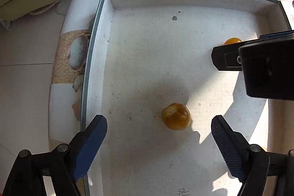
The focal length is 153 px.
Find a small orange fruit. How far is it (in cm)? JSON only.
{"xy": [176, 116], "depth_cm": 11.5}
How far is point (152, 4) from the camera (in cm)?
16.3
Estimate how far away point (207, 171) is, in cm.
12.0
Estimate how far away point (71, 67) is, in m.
0.153
